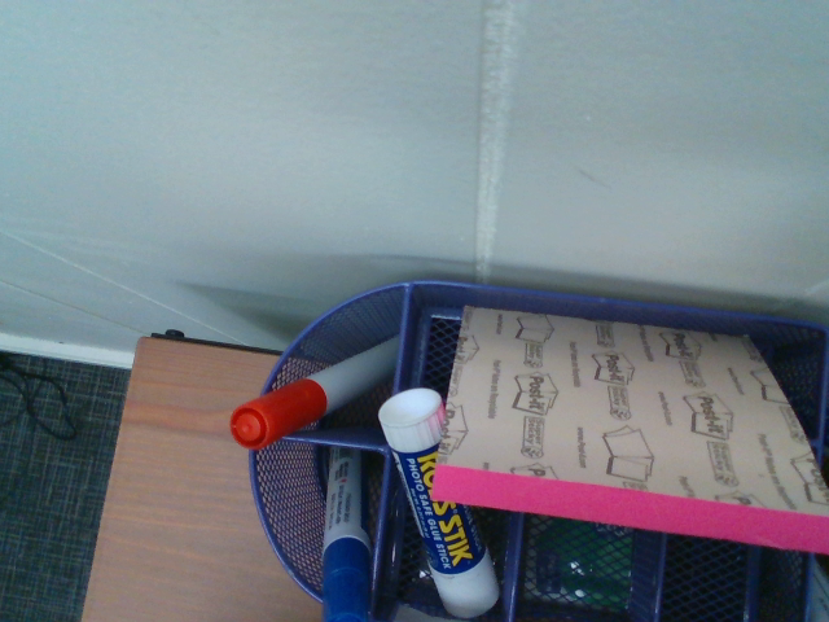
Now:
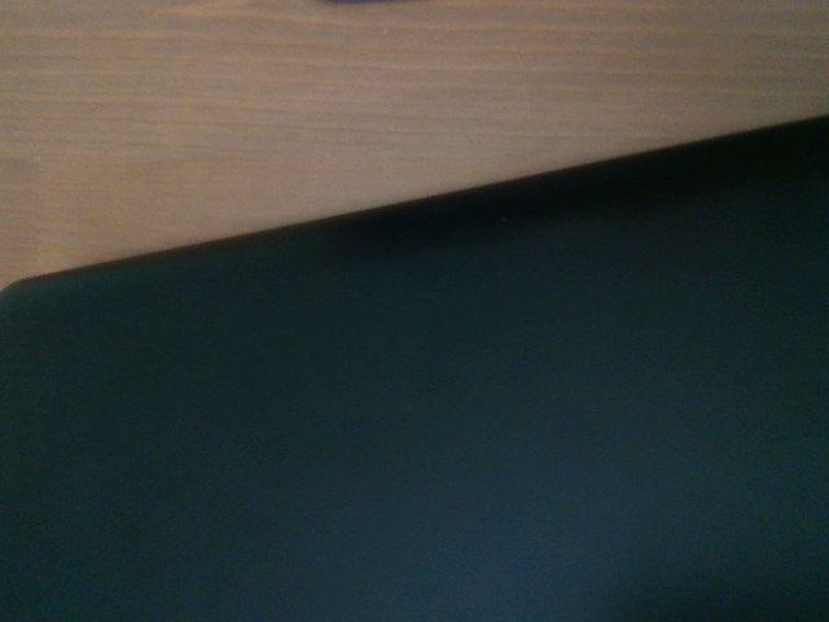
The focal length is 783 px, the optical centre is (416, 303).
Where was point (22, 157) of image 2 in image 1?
out of view
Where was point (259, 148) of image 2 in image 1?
out of view
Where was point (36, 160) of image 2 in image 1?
out of view
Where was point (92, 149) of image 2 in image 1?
out of view
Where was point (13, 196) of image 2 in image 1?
out of view
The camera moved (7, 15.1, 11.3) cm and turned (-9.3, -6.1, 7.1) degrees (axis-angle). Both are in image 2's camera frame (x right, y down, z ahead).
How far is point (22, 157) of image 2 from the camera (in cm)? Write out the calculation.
In image 1: out of view, so can't triangulate
Estimated depth: about 27.6 cm
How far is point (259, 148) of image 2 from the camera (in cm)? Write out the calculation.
In image 1: out of view, so can't triangulate
Estimated depth: about 26.2 cm
